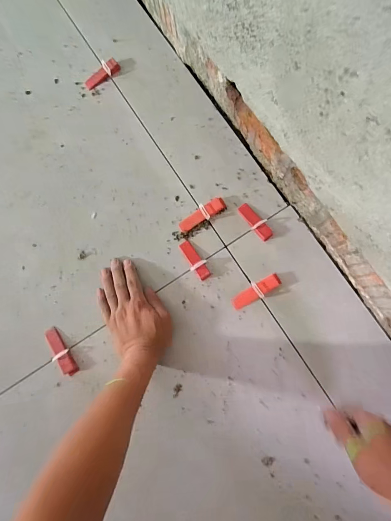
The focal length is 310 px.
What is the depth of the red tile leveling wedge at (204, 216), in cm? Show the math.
Edges: (179, 228), (224, 201)
Physical size ≈ 9.1 cm
Size in pixels = √((224 - 179)² + (228 - 201)²) = 52 px
Distance from the camera = focal length · physical size / size in pixels = 310 · 9.1 / 52 = 54.2 cm
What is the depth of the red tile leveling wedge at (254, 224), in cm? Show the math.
Edges: (242, 204), (270, 238)
Physical size ≈ 7.6 cm
Size in pixels = √((270 - 242)² + (238 - 204)²) = 44 px
Distance from the camera = focal length · physical size / size in pixels = 310 · 7.6 / 44 = 53.5 cm
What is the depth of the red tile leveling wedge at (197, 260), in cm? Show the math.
Edges: (180, 243), (208, 277)
Physical size ≈ 7.5 cm
Size in pixels = √((208 - 180)² + (277 - 243)²) = 44 px
Distance from the camera = focal length · physical size / size in pixels = 310 · 7.5 / 44 = 52.8 cm
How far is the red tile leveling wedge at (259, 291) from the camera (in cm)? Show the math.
Edges: (232, 304), (280, 279)
Physical size ≈ 9.0 cm
Size in pixels = √((280 - 232)² + (304 - 279)²) = 54 px
Distance from the camera = focal length · physical size / size in pixels = 310 · 9.0 / 54 = 51.7 cm
